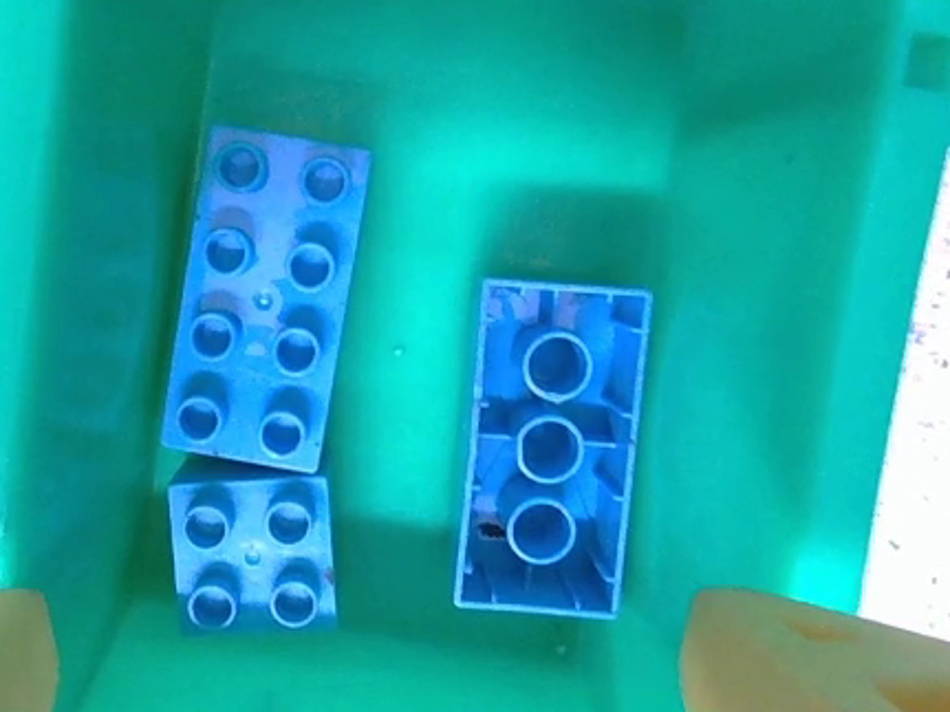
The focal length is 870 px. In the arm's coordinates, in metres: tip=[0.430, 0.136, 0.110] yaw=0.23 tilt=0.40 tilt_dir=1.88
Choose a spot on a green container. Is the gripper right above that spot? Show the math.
Green container: at (814, 38)
Going straight down, the gripper lands at: (379, 446)
Gap right in the picture ≈ 0.063 m
Gap up in the picture ≈ 0.072 m
Picture right, in the arm's axes = (cos(yaw), sin(yaw)) = (cos(0.23), sin(0.23)) = (0.974, 0.228)
Picture up, in the arm's axes = (-sin(yaw), cos(yaw)) = (-0.228, 0.974)
Move = gap right × picture right + gap up × picture up = 0.063 × (0.974, 0.228) + 0.072 × (-0.228, 0.974) = (0.045, 0.084) m
New position = tip + move = (0.430, 0.136) + (0.045, 0.084) = (0.475, 0.220) m
Distance to move = √(0.045² + 0.084²) = 0.095 m
Lined up (within 0.02 m)? 0.095 ≥ 0.02, so no
